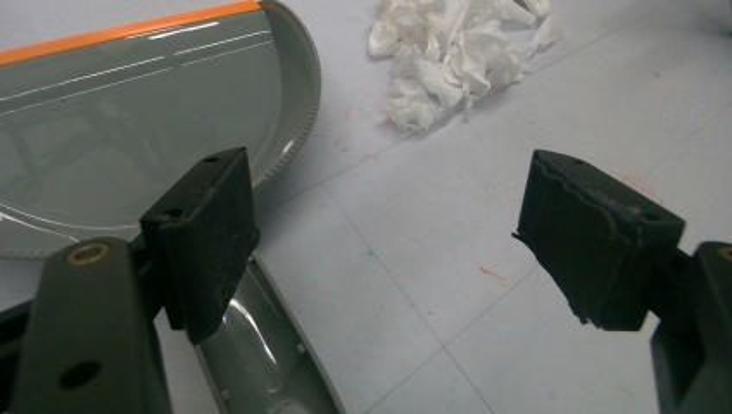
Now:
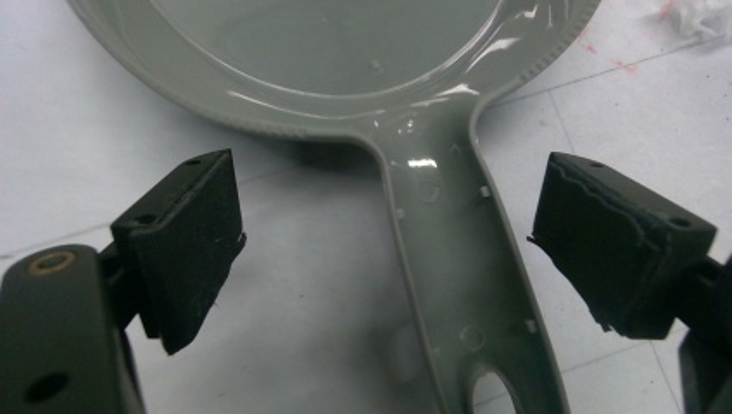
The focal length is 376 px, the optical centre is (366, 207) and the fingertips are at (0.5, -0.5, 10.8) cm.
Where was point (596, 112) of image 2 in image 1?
[360, 190]
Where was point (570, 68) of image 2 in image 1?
[334, 164]
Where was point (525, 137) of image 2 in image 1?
[311, 218]
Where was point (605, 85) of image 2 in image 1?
[361, 171]
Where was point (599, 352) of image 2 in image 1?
[409, 370]
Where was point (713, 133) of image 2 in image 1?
[440, 187]
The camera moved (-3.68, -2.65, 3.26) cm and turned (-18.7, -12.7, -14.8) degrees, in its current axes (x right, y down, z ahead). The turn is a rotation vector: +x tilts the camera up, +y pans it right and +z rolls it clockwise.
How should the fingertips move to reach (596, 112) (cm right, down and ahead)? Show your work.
Same point in image 1: (360, 190)
Lens distortion: small
Without the rotation = (360, 190) rotated by (18.7, 12.7, 14.8) degrees = (469, 70)
Parallax in x = 469 - 596 = -127 px
Pixels from centre = 469 - 366 = 103 px
Depth = (focal length * move right - pixels from centre * move ahead) / parallax = (376 * (-3.68) - 103 * 3.26) / (-127) = (-1383.68 - 335.78) / (-127) = -1719.46 / (-127) = 13.5 cm
Right of the camera = (x - centre x) * depth / focal length = (596 - 366) * 13.5 / 376 = 8.3 cm
Down from the camera = (y - centre y) * depth / focal length = (112 - 207) * 13.5 / 376 = -3.4 cm
Offset = (right, down, depth) - fingertips = (8.3, -3.4, 13.5) - (0.5, -0.5, 10.8) = (7.8, -2.9, 2.7) cm
Between the fingers? no
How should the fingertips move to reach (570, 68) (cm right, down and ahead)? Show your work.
Same point in image 1: (334, 164)
Lens distortion: small
Without the rotation = (334, 164) rotated by (18.7, 12.7, 14.8) degrees = (449, 33)
Parallax in x = 449 - 570 = -121 px
Pixels from centre = 449 - 366 = 83 px
Depth = (focal length * move right - pixels from centre * move ahead) / parallax = (376 * (-3.68) - 83 * 3.26) / (-121) = (-1383.68 - 270.58) / (-121) = -1654.26 / (-121) = 13.7 cm
Right of the camera = (x - centre x) * depth / focal length = (570 - 366) * 13.7 / 376 = 7.4 cm
Down from the camera = (y - centre y) * depth / focal length = (68 - 207) * 13.7 / 376 = -5.1 cm
Offset = (right, down, depth) - fingertips = (7.4, -5.1, 13.7) - (0.5, -0.5, 10.8) = (6.9, -4.6, 2.9) cm
Between the fingers? no
